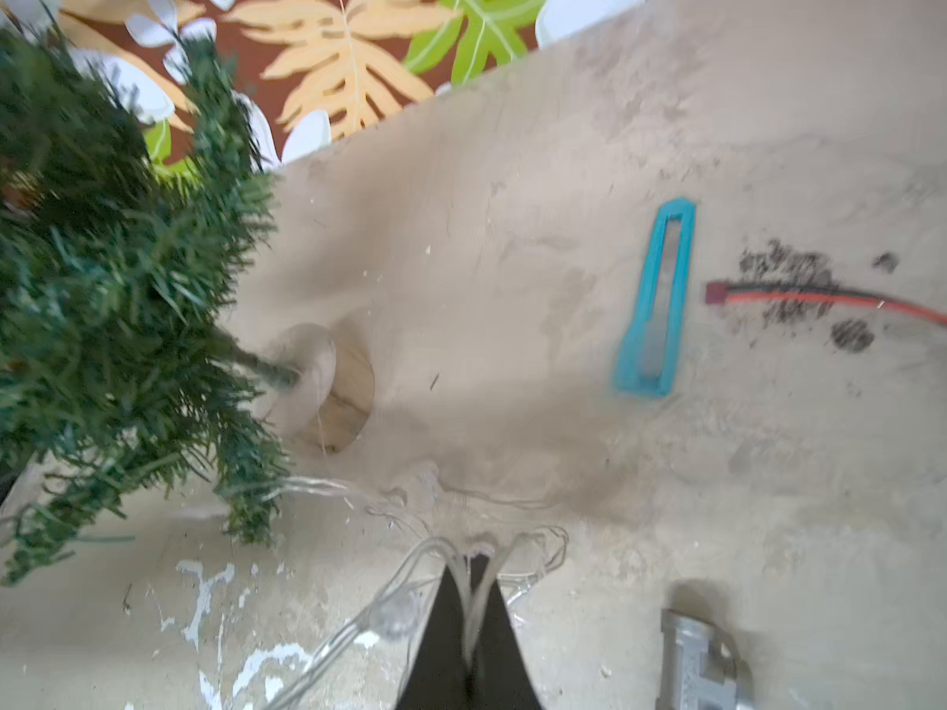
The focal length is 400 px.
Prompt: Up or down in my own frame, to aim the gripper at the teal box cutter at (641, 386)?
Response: It's down in the gripper's frame.

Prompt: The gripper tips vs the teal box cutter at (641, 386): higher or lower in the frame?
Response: In the frame, the gripper tips appear lower than the teal box cutter at (641, 386).

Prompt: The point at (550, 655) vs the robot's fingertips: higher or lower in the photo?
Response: The point at (550, 655) is lower in the photo.

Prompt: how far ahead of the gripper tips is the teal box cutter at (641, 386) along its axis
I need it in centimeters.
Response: About 14.9 centimeters along the axis.

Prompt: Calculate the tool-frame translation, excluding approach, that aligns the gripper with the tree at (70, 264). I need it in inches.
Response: Move the gripper 5.3 inches to the left and 2.1 inches up.

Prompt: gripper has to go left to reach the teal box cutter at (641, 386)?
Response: No.

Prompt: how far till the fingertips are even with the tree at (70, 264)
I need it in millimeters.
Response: Roughly 69 millimeters ahead of the tips.

